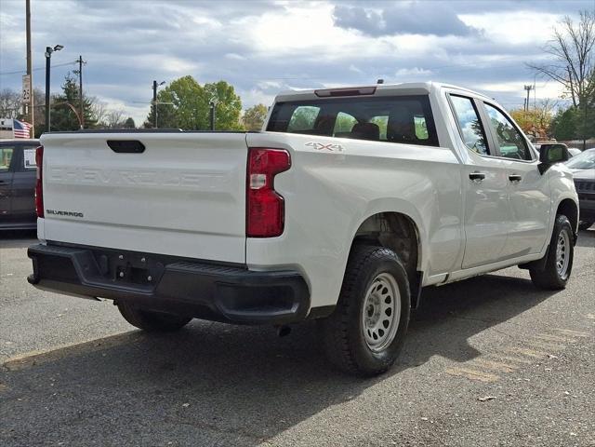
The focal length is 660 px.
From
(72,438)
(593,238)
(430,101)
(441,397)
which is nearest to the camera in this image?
(72,438)

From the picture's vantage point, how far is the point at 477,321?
19.5ft

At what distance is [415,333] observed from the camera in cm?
551

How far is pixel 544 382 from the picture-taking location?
14.3 feet

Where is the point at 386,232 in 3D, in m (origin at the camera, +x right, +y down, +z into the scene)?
(0.64, 0.06, 4.75)

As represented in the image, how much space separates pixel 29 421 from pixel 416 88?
3.72 metres

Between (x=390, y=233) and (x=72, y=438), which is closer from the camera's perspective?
(x=72, y=438)

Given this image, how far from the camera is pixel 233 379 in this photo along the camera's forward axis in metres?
4.38

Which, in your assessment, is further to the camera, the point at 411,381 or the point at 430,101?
the point at 430,101

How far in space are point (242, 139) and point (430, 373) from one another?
2.12m

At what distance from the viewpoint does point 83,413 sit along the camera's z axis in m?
3.79

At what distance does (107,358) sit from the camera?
483 centimetres

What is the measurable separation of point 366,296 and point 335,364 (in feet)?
1.58

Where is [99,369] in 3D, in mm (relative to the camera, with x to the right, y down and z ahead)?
(-1366, 1006, 4586)

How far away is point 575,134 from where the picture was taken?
2414 inches

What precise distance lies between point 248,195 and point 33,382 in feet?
6.58

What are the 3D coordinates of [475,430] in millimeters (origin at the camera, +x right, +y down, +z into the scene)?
(967, 1123, 3602)

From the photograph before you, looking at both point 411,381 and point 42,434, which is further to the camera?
point 411,381

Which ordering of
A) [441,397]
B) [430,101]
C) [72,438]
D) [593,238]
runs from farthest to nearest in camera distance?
1. [593,238]
2. [430,101]
3. [441,397]
4. [72,438]

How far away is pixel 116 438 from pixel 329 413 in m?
1.19

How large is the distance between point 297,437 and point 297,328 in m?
2.23

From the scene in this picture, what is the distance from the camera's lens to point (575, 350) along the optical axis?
5.07 meters

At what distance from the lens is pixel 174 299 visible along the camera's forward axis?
379cm
